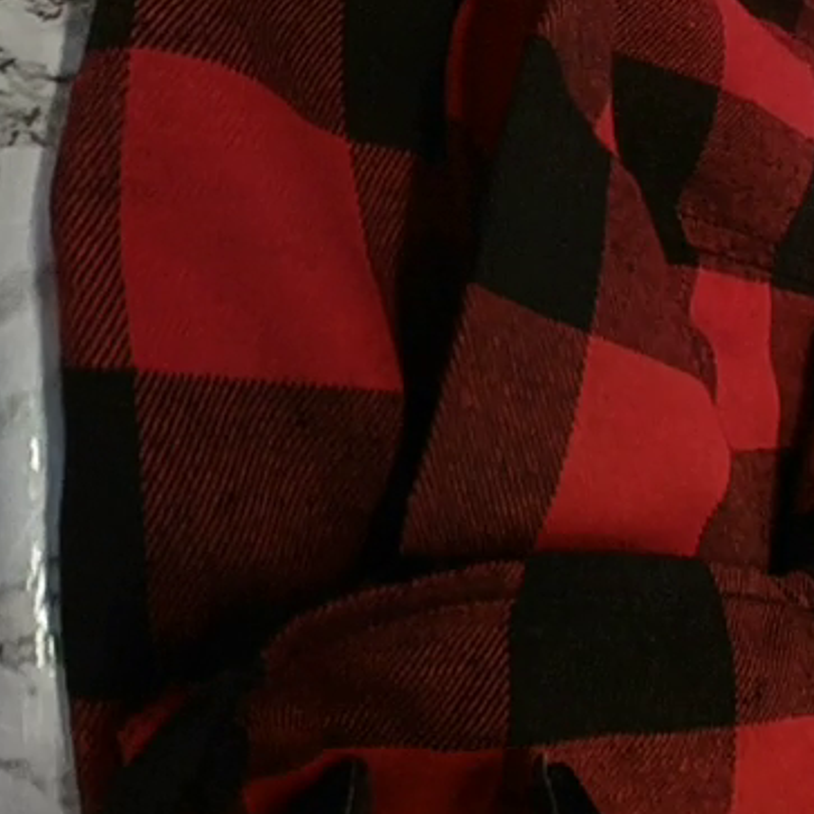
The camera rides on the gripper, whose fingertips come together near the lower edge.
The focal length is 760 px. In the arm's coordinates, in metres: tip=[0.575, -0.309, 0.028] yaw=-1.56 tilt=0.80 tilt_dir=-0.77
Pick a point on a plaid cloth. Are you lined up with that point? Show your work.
Plaid cloth: at (516, 579)
Where the gripper would land if lowered straight down: (452, 798)
Gap right in the image: about 0.009 m
Gap up in the image: about 0.030 m
Image right, in the arm's axes = (cos(yaw), sin(yaw)) = (cos(-1.56), sin(-1.56)) = (0.011, -1.000)
Image up, in the arm's axes = (-sin(yaw), cos(yaw)) = (1.000, 0.011)
Move = gap right * image right + gap up * image up = 0.009 * (0.011, -1.000) + 0.030 * (1.000, 0.011) = (0.030, -0.009) m
Goal = tip + move = (0.575, -0.309) + (0.030, -0.009) = (0.605, -0.318) m
Distance to move = sqrt(0.030^2 + (-0.009)^2) = 0.031 m
Lined up (within 0.02 m)? 0.031 >= 0.02, so no
